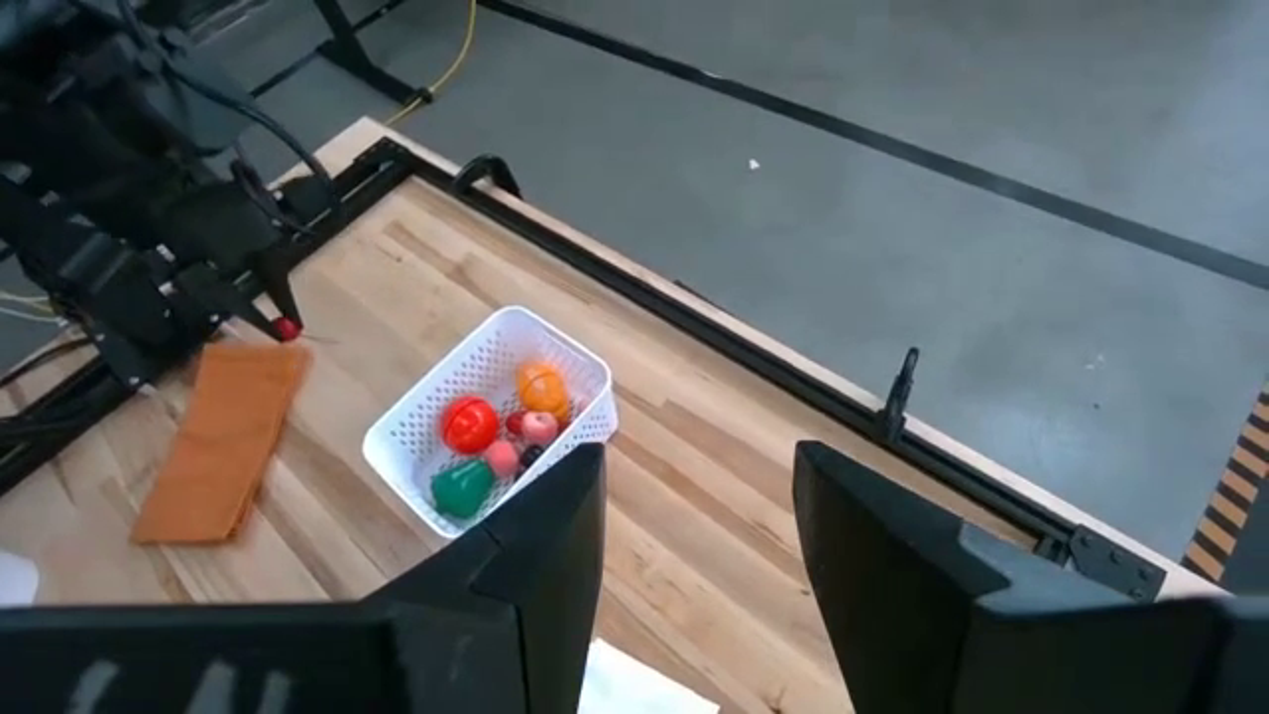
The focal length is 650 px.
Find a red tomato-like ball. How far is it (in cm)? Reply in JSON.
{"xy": [468, 419], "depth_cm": 59.8}
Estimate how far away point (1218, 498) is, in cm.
133.2
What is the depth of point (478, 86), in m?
2.55
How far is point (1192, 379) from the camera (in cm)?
148.9
